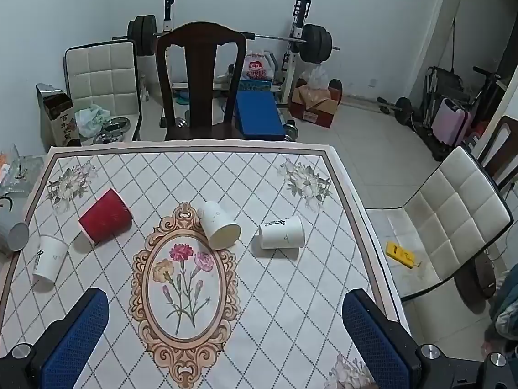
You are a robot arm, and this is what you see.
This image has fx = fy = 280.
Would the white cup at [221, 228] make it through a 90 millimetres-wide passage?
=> Yes.
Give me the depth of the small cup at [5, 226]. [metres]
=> 0.502
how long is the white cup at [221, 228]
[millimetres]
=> 107
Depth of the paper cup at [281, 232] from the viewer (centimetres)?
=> 57.0
